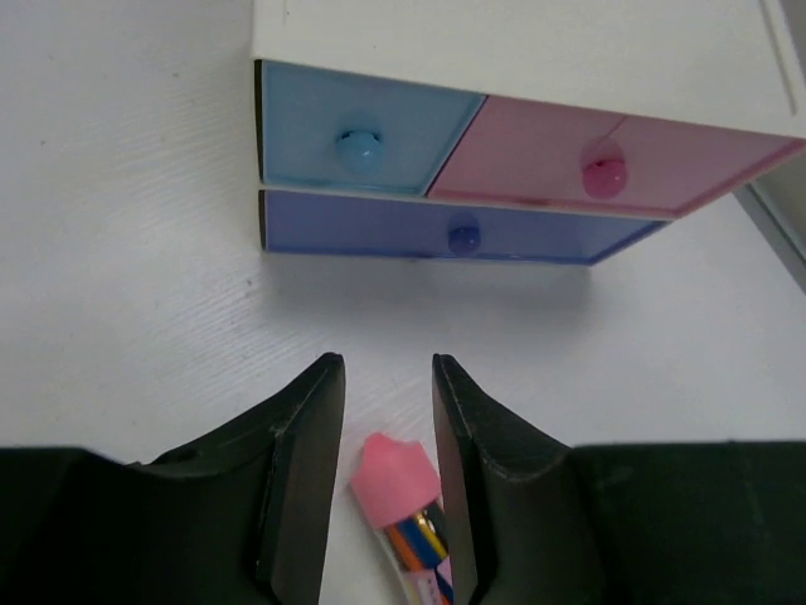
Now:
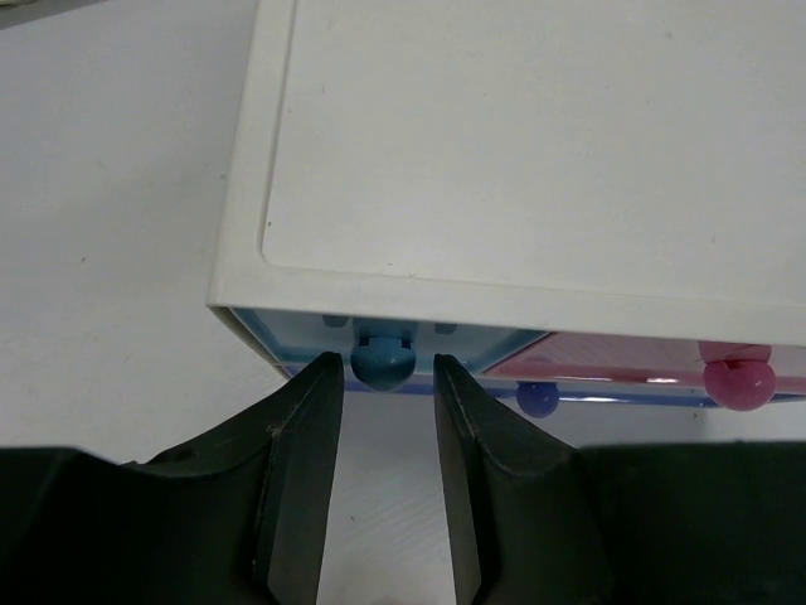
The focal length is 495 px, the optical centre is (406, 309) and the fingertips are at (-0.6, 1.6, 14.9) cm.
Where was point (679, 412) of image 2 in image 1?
[570, 272]
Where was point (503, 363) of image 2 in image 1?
[440, 175]
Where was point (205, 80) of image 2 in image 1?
out of view
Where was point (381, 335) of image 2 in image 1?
[359, 130]
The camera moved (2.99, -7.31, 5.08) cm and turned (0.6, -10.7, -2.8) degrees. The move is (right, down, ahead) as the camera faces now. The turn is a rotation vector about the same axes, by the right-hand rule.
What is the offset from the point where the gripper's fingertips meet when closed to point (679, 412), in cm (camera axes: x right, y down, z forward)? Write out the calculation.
Match in image 1: (570, 272)
Lens distortion: small
Without the rotation = (570, 272) rotated by (-0.6, 10.7, 2.8) degrees = (682, 285)
Disparity in y = 285 − 412 = -127 px
Pixels from centre = 285 − 309 = -24 px
Depth = (focal length × move down − pixels from centre × move ahead) / disparity = (495 × (-7.31) − (-24) × 5.08) / (-127) = (-3618.45 − (-121.92)) / (-127) = -3496.53 / (-127) = 27.5 cm
Right of the camera ≈ 15.3 cm
Down from the camera ≈ 5.8 cm
From the fingertips = (right, down, depth) − fingertips = (15.3, 5.8, 27.5) − (-0.6, 1.6, 14.9) = (15.9, 4.2, 12.6) cm
Between the fingers? no
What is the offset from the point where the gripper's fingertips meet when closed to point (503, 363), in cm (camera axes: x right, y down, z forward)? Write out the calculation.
Match in image 1: (440, 175)
Lens distortion: small
Without the rotation = (440, 175) rotated by (-0.6, 10.7, 2.8) degrees = (542, 181)
Disparity in y = 181 − 363 = -182 px
Pixels from centre = 181 − 309 = -128 px
Depth = (focal length × move down − pixels from centre × move ahead) / disparity = (495 × (-7.31) − (-128) × 5.08) / (-182) = (-3618.45 − (-650.24)) / (-182) = -2968.21 / (-182) = 16.3 cm
Right of the camera = (x − centre x) × depth / focal length = (503 − 406) × 16.3 / 495 = 3.2 cm
Down from the camera = (y − centre y) × depth / focal length = (363 − 309) × 16.3 / 495 = 1.8 cm
From the fingertips = (right, down, depth) − fingertips = (3.2, 1.8, 16.3) − (-0.6, 1.6, 14.9) = (3.8, 0.2, 1.4) cm
Between the fingers? maybe
